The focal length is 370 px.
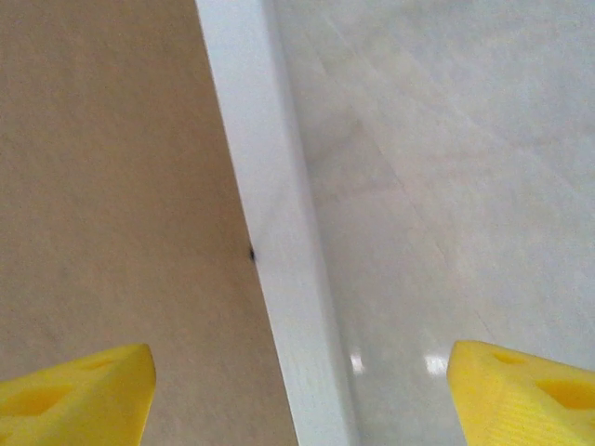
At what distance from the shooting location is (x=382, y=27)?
0.116m

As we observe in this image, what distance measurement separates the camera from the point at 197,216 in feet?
0.436

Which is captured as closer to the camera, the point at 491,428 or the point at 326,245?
the point at 491,428

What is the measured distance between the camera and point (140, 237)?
0.138 m

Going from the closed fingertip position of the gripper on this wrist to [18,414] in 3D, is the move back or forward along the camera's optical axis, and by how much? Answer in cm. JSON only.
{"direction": "back", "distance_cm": 3.0}

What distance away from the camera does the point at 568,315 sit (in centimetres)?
12.6

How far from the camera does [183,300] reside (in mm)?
142

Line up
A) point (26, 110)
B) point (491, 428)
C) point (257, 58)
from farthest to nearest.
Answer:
1. point (26, 110)
2. point (257, 58)
3. point (491, 428)

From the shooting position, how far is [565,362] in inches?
5.12

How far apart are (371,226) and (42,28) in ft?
0.443

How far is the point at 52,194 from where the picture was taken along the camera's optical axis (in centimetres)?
14.0

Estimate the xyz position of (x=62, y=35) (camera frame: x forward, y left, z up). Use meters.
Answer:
(0.126, 0.081, 0.066)

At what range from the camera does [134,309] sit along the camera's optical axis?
0.145 meters

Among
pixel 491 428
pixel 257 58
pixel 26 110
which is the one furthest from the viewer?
pixel 26 110

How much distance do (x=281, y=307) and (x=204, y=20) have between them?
3.83 inches

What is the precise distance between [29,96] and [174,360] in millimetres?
114

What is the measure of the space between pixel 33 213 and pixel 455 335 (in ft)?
0.554

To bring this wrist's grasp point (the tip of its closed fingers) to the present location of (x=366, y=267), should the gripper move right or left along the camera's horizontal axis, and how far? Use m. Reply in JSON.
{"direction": "right", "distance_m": 0.025}

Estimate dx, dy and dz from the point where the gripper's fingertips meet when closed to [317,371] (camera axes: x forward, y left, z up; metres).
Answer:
(0.035, -0.007, -0.016)

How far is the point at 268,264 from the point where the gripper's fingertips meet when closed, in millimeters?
39

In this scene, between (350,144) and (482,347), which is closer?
(482,347)

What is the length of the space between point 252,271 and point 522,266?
95 mm

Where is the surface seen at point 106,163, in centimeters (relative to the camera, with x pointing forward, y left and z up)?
(13.4, 6.9, 2.2)

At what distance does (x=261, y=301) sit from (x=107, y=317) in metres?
0.066

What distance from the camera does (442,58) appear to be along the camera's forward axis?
0.115 meters

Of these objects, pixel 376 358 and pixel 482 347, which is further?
pixel 376 358

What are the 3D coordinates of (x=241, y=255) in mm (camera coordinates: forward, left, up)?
(134, 19, -11)
